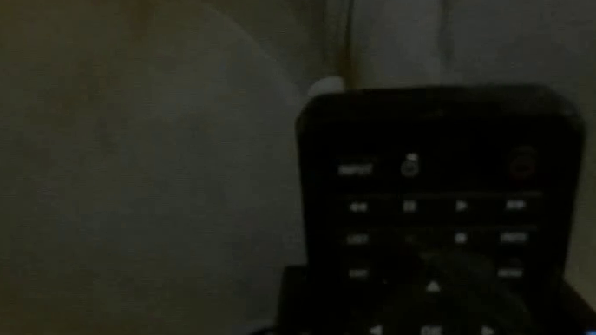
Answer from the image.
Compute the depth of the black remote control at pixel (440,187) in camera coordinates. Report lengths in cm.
Around 13.6 cm.
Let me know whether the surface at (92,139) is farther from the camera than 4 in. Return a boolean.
True
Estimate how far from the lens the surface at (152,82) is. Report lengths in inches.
Around 9.0 in.
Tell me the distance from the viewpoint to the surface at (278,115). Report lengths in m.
Around 0.232 m.
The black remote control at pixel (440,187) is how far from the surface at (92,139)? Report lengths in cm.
Around 12.0 cm.
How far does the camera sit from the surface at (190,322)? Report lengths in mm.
Around 196 mm.
